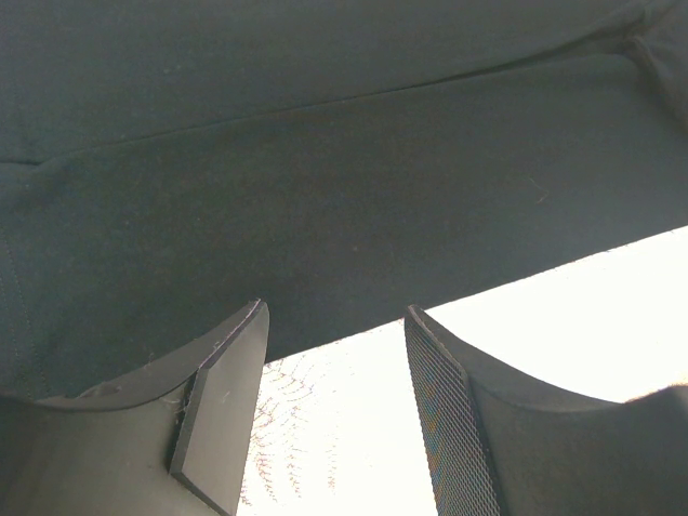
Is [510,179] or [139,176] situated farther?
[510,179]

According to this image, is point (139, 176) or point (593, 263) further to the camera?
point (593, 263)

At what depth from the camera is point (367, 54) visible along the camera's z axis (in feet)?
0.875

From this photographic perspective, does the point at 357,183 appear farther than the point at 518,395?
Yes

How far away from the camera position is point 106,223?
21.4 centimetres

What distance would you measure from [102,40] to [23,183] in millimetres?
90

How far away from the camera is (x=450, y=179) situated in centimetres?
26.2

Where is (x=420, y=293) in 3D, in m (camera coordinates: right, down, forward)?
(0.044, 0.021, 0.246)

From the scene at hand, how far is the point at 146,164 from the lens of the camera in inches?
8.81

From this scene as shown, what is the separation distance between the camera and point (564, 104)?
290 millimetres

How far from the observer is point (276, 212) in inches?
9.27

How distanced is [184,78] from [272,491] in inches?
8.98

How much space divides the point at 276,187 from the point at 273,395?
0.370 feet

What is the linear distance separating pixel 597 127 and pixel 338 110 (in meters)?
0.183

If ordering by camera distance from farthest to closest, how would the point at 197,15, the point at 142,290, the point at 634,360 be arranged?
the point at 634,360 > the point at 197,15 > the point at 142,290

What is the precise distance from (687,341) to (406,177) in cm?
22.1

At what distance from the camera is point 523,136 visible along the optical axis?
27.8 centimetres

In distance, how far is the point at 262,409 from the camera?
218 millimetres

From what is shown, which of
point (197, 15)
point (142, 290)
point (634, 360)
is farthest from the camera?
point (634, 360)

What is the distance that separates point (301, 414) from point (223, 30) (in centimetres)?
22.3

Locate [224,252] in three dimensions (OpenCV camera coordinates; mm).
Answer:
(-64, -3, 225)

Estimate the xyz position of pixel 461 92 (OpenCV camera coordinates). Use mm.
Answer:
(76, -107, 275)

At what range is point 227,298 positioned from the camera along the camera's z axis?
0.222 metres
